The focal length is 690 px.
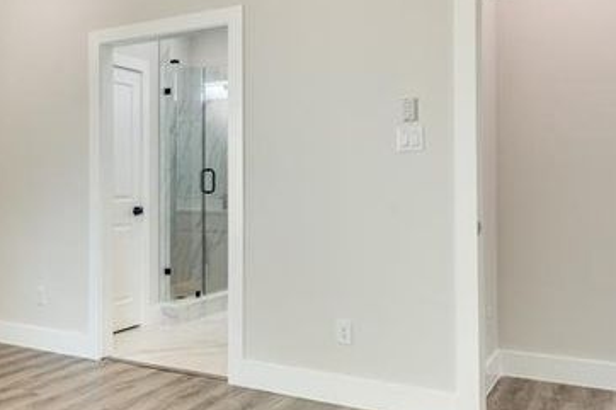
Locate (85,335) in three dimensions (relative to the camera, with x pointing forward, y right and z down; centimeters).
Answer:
(433, -146, 86)

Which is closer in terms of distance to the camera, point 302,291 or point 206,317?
point 302,291

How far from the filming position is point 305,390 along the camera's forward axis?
3.74 metres

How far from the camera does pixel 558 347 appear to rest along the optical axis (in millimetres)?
4453

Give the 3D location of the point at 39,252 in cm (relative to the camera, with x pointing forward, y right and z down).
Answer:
(446, -184, 33)

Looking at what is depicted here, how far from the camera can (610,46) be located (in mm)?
4349

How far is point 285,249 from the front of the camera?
3776 mm

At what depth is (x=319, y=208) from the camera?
3.69m

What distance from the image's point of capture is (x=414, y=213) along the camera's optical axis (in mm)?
3500

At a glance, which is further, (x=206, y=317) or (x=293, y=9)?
(x=206, y=317)

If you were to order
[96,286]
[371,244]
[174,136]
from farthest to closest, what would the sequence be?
[174,136]
[96,286]
[371,244]

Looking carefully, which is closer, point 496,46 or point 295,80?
point 295,80

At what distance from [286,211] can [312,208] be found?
15cm

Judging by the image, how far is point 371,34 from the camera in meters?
3.57

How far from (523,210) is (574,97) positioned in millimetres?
700

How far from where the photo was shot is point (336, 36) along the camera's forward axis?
364cm

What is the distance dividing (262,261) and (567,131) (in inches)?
76.5

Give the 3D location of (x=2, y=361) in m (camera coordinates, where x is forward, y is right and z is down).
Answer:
(4.09, -1.94, 1.01)

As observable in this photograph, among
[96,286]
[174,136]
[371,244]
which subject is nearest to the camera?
[371,244]

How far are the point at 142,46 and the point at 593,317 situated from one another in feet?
11.7

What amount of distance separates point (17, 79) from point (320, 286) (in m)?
2.58

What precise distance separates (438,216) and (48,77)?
2682 millimetres

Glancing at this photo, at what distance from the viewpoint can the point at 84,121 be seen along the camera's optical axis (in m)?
4.30
